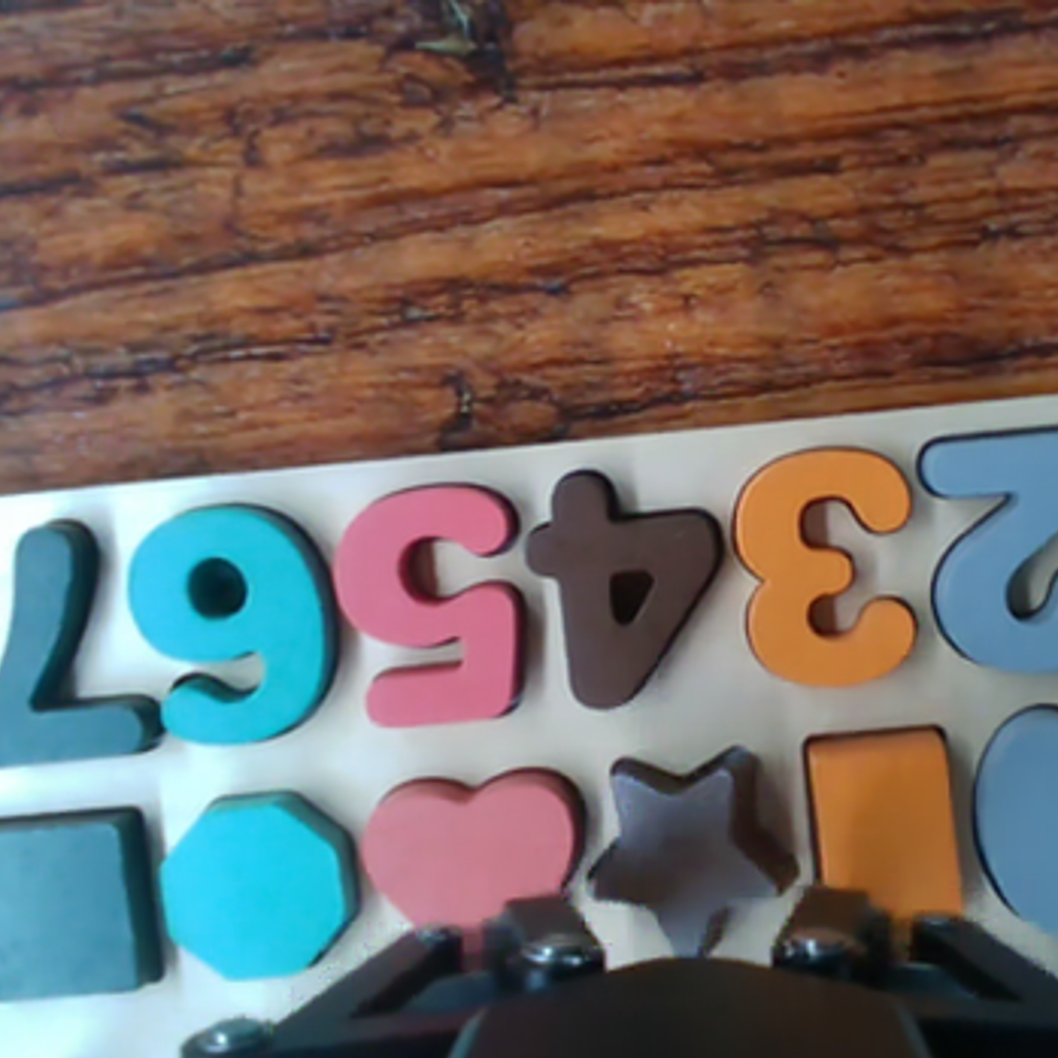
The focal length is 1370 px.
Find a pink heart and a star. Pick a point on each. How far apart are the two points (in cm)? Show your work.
Pink heart: pixel (468, 850), depth ~ 26.0 cm
Star: pixel (695, 859), depth ~ 25.7 cm
Offset in the image plane ~ 4.3 cm
Depth offset = 26.0 - 25.7 = 0.3 cm
Total distance = sqrt(offset in the image plane**2 + depth offset**2) = sqrt(4.3**2 + 0.3**2) = 4.3 cm
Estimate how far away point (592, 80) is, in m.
0.268
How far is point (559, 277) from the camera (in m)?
0.271
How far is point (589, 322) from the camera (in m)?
0.272
